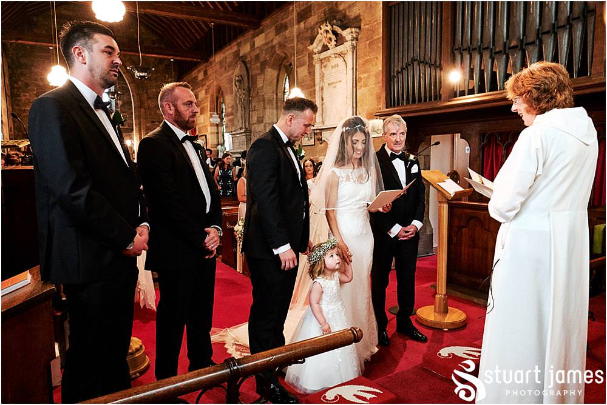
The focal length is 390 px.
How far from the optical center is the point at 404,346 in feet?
10.1

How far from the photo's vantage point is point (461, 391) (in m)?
2.29

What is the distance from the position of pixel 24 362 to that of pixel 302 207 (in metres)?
1.50

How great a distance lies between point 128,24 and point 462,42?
14.4 meters

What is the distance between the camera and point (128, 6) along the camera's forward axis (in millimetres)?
8094

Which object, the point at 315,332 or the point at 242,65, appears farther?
the point at 242,65

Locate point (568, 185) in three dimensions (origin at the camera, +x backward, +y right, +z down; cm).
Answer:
(-177, 119, -7)

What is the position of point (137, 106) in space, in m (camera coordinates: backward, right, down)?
(-16.20, -6.81, -3.95)

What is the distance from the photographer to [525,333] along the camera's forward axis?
1.84 metres

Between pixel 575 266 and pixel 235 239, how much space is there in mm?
4185

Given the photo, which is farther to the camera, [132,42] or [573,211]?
[132,42]

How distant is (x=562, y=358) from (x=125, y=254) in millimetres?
2003

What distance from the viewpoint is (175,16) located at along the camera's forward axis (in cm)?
896

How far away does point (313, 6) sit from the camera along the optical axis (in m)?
7.46

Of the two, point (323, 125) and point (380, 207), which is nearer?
point (380, 207)

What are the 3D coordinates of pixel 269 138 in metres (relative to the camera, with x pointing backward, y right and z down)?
(-2.26, -0.19, -0.37)

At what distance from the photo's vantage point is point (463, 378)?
2.46 metres

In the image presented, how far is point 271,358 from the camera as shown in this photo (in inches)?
43.2

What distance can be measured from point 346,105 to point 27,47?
13.6 meters

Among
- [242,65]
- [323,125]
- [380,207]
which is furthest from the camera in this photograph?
[242,65]

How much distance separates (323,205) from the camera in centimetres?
284

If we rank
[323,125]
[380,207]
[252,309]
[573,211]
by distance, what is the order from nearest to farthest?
[573,211]
[252,309]
[380,207]
[323,125]

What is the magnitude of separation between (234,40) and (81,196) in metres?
10.7
